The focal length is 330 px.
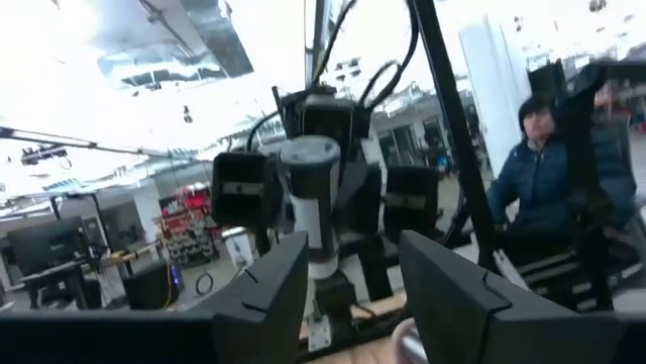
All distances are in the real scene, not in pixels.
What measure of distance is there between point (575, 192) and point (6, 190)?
579.1 cm

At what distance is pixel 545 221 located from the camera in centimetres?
141.7

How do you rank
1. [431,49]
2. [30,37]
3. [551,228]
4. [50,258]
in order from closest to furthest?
[431,49] < [551,228] < [30,37] < [50,258]

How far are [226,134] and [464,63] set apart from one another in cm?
310.9

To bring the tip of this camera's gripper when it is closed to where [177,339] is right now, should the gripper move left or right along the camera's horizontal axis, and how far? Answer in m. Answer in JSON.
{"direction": "left", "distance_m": 0.026}

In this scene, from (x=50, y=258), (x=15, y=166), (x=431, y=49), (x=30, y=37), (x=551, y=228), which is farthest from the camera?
(x=15, y=166)

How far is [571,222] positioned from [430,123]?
14.241 ft

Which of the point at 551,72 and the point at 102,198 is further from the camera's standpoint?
the point at 102,198

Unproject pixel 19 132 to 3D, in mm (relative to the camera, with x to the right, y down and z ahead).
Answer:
(-3515, -597, 3717)

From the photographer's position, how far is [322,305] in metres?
0.723

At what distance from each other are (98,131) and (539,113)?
4880mm

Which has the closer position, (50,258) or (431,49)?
(431,49)

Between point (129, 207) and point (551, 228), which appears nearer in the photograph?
point (551, 228)

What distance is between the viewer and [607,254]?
0.730 metres

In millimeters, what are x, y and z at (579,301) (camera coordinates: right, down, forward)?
(560, 257, 713)

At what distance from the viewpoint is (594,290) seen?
0.715 meters

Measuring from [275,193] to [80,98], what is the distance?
4.530 metres

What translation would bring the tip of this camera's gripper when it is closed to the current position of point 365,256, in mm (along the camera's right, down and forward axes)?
(123, 218, 982)

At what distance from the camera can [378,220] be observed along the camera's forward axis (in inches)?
10.26

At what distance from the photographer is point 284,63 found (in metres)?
3.887

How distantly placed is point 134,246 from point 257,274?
17.811 feet

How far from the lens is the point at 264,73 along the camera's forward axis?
412.6cm

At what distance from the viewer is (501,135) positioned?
12.430 ft

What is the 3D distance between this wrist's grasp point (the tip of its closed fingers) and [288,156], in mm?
87

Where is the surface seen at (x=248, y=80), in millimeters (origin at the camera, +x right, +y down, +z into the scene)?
(-985, -1335, 4171)

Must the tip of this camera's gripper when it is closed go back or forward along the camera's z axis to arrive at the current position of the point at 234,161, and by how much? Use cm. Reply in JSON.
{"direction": "forward", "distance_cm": 16.7}

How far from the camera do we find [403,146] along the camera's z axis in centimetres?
497.0
